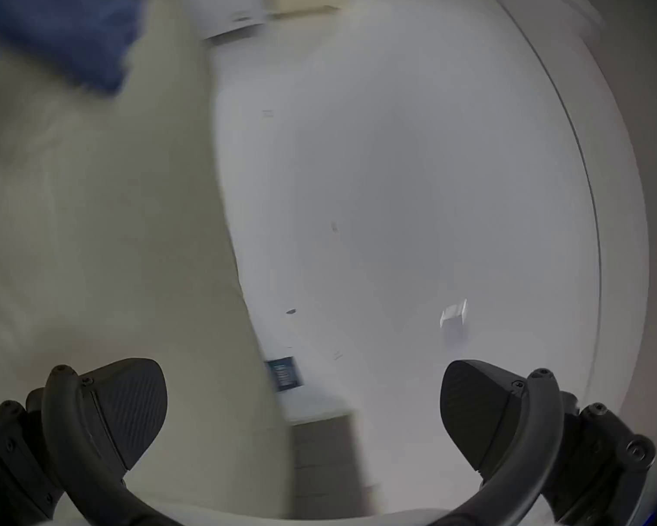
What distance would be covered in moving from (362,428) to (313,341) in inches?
25.33

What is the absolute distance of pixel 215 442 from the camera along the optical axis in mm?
445

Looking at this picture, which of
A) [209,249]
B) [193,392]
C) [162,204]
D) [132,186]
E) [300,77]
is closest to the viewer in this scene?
[132,186]

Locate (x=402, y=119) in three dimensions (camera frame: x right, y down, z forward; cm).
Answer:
(38.5, -70.9, 107.1)

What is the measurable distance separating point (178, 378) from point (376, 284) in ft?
2.982

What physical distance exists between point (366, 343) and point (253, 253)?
68.9cm

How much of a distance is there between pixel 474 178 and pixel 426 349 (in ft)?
3.056

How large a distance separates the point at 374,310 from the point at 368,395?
18.99 inches

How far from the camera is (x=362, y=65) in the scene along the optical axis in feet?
3.390

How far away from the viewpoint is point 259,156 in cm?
104.6

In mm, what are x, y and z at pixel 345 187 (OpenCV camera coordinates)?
(81, -340, 1087)

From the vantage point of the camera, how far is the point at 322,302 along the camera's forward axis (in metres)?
1.130

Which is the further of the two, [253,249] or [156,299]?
[253,249]

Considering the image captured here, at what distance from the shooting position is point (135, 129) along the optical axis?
0.380 meters

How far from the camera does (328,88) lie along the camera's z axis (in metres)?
1.036

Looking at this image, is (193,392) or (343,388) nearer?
(193,392)

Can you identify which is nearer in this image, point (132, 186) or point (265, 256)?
point (132, 186)

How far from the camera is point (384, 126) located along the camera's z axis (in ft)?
3.511

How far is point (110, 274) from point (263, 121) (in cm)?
102.0

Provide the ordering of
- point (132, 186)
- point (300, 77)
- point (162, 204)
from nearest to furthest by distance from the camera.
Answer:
point (132, 186) < point (162, 204) < point (300, 77)

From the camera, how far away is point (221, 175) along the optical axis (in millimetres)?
1039

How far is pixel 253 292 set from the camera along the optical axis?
43.34 inches

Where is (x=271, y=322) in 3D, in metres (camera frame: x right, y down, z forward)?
(-0.266, 0.285, 1.121)
